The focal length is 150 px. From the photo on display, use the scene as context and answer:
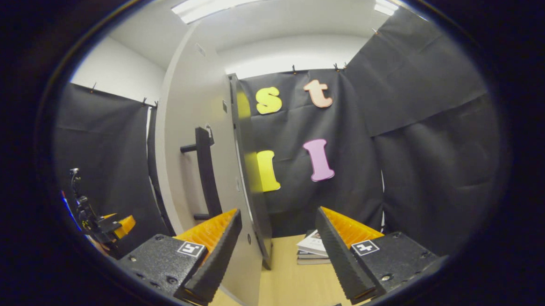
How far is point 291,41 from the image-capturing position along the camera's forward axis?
1136mm

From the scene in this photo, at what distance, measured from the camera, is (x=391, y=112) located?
55.3cm

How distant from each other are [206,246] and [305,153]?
77.5 centimetres

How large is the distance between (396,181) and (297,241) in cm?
64.1

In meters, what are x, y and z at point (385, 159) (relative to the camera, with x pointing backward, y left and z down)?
(-0.653, -0.623, 0.043)

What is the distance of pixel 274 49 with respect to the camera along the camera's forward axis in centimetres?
111.8

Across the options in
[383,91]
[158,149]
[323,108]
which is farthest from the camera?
[323,108]

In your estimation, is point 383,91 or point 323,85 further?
point 323,85

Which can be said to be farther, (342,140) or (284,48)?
(284,48)

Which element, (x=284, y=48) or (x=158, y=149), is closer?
(x=158, y=149)

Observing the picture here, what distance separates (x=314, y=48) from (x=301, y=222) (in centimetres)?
161.2

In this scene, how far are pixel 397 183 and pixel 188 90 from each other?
3.019ft

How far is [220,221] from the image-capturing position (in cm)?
12.0

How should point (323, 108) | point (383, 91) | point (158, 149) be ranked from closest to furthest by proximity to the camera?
point (158, 149) → point (383, 91) → point (323, 108)

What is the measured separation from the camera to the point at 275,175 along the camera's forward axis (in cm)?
81.9

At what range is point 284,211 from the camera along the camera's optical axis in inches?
30.63

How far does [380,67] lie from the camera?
0.524 meters

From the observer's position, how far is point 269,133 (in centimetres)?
86.8

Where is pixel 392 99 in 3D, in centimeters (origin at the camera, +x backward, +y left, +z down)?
(-52.3, -60.1, -30.6)

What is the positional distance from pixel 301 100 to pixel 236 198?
772 millimetres

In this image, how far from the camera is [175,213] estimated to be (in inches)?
4.57

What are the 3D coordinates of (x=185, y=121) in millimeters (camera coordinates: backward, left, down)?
(-172, 118, -49)

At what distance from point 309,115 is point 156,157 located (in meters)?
0.840
